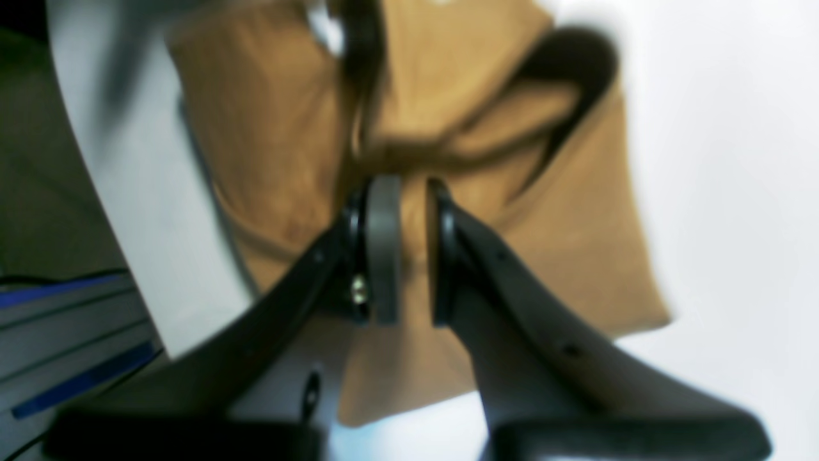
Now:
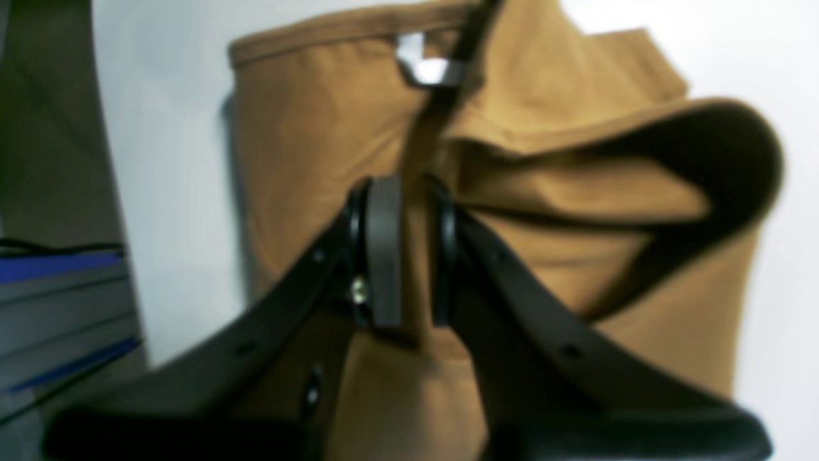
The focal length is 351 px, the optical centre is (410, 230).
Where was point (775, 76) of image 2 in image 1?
out of view
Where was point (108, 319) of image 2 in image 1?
[121, 330]
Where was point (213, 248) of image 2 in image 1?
[195, 223]
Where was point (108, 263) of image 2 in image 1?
[114, 280]
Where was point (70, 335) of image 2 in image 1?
[87, 346]
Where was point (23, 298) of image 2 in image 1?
[38, 316]
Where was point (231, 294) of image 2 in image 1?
[218, 260]
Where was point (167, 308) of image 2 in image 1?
[165, 284]
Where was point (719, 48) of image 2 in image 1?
out of view
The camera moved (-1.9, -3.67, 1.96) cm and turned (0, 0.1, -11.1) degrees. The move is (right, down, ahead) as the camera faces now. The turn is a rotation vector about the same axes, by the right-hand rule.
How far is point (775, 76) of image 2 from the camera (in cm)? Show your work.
Match in image 1: out of view, so can't triangulate
Depth ≈ 15.6 cm
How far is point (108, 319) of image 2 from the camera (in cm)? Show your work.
Match in image 1: (121, 330)
Lens distortion: small
Corrected for the turn = (121, 330) rotated by (0, -0.1, 11.1) degrees = (106, 272)
Parallax in y = 272 − 319 = -47 px
Pixels from centre = 272 − 230 = 42 px
Depth = (focal length × move down − pixels from centre × move ahead) ÷ parallax = (351 × (-3.67) − 42 × 1.96) ÷ (-47) = (-1288.17 − 82.32) ÷ (-47) = -1370.49 ÷ (-47) = 29.2 cm
